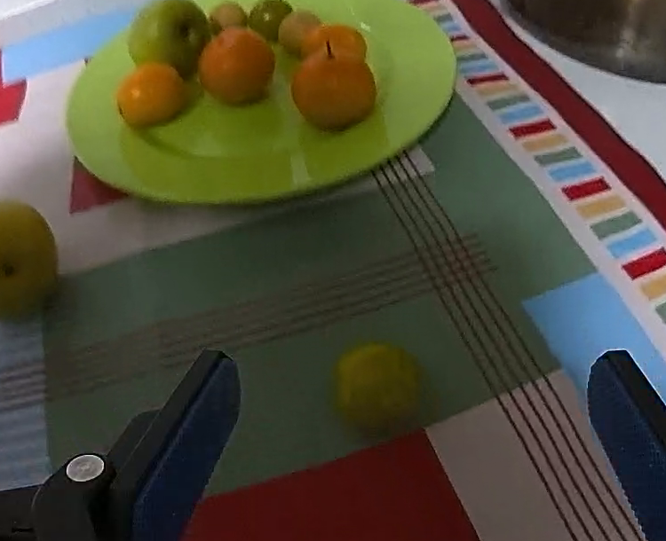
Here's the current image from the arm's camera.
| pixel (622, 5) z-depth | 25.7 cm |
| depth of pixel (502, 211) | 23.1 cm |
| depth at pixel (94, 75) | 29.1 cm |
| further back: pixel (178, 433) or pixel (361, 501) | Pixel (361, 501) |
| farthest of pixel (28, 94) and pixel (448, 74) | Pixel (28, 94) |
